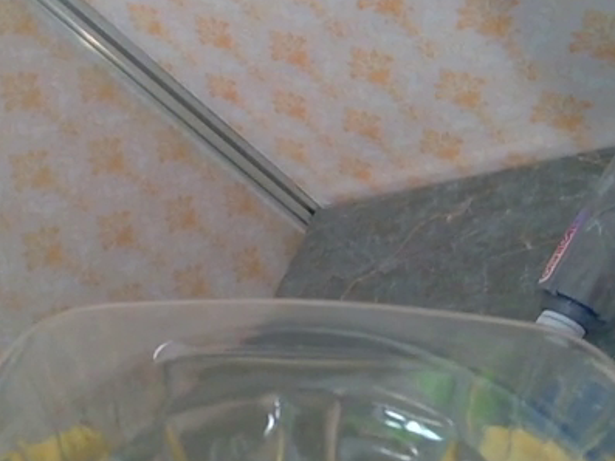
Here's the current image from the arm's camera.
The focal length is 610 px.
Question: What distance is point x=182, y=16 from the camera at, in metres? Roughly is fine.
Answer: 0.69 m

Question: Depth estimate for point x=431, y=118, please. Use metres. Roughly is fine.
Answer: 0.66 m

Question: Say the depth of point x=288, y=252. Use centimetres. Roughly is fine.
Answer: 92 cm

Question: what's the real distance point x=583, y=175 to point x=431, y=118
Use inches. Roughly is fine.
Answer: 7 in

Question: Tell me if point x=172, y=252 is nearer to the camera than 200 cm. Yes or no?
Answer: Yes

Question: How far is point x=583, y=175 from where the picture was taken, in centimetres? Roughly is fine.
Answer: 56 cm

